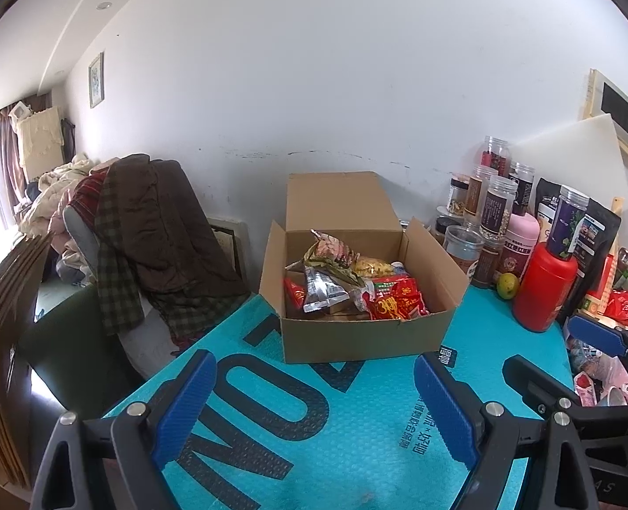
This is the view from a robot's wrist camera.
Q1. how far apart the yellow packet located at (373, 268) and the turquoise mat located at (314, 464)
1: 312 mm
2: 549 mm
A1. 1

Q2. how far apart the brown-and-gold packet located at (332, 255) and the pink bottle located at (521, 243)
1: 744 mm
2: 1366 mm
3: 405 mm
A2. 3

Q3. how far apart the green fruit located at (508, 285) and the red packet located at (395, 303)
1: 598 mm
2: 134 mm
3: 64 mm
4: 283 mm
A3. 4

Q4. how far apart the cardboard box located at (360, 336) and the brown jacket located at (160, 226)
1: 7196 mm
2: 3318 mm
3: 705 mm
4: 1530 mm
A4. 3

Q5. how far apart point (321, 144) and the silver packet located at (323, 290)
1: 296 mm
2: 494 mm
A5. 2

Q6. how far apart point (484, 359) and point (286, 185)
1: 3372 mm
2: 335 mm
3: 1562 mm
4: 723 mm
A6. 4

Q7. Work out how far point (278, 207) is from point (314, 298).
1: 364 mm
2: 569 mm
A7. 2

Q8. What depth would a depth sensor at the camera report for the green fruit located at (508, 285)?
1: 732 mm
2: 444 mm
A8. 2

